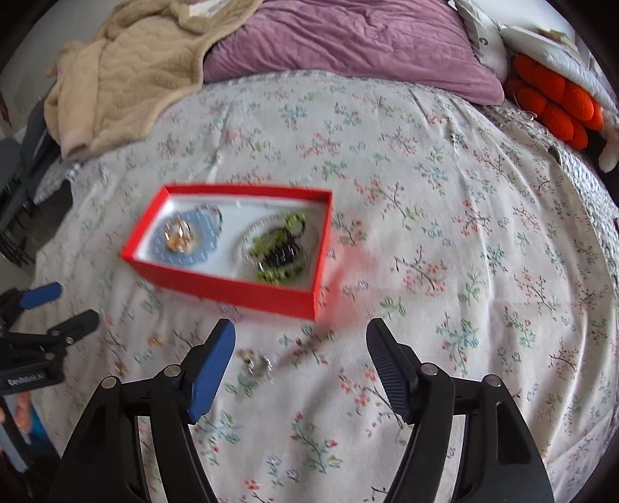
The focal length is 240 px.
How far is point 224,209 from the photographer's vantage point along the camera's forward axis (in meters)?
0.213

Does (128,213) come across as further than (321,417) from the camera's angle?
Yes

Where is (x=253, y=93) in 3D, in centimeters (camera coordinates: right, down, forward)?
(-8.9, -30.3, 34.3)

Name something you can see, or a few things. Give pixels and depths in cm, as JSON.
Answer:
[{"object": "silver earring", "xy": [257, 362], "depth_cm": 17.3}, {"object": "red box", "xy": [232, 288], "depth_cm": 16.2}]

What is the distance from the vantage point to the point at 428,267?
199 mm

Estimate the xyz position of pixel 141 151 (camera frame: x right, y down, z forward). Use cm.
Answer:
(-31.4, -21.4, 34.8)

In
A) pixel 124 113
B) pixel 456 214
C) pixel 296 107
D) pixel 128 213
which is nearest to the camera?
pixel 456 214

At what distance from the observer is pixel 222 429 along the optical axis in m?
0.146

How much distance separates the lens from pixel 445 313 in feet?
0.569

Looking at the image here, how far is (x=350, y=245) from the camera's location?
22.1cm

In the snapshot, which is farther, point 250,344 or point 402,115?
point 402,115

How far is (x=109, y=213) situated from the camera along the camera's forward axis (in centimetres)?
28.6

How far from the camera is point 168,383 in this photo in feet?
0.204

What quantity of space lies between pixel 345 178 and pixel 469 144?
0.218 meters

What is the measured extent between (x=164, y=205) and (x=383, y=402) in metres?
0.272

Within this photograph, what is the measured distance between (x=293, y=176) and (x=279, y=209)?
8.7cm

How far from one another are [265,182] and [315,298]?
0.174 m

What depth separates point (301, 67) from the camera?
1.392ft
